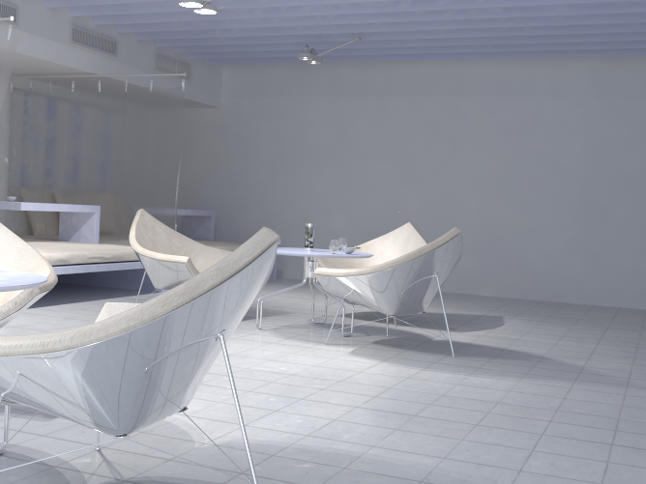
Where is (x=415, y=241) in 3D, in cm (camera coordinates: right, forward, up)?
(73, 680, 1)

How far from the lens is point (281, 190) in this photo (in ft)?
33.2

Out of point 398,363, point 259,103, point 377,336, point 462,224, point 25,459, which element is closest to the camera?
point 25,459

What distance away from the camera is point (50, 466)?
255 cm

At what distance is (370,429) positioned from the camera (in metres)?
3.22

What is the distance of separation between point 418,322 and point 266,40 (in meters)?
3.51

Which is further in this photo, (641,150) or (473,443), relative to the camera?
(641,150)

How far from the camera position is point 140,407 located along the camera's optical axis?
7.01 feet

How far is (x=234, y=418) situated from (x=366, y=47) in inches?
233

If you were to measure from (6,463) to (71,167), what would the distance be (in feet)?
19.4

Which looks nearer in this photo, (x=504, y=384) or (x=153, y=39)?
(x=504, y=384)

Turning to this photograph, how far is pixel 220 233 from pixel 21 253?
260 inches

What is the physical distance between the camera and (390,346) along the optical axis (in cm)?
529

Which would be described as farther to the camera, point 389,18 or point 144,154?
point 144,154

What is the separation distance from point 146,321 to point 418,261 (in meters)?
3.10

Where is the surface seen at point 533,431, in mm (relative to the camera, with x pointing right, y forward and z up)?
(813, 3345, -733)

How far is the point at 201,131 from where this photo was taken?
1051cm

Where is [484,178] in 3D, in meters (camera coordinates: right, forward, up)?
(1.72, 9.24, 0.68)

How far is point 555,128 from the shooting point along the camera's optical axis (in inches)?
353

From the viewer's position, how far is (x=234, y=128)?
10.3 metres

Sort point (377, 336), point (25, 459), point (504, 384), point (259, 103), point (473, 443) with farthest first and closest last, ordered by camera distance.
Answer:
point (259, 103) → point (377, 336) → point (504, 384) → point (473, 443) → point (25, 459)

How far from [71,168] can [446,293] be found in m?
4.10

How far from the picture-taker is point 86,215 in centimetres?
792
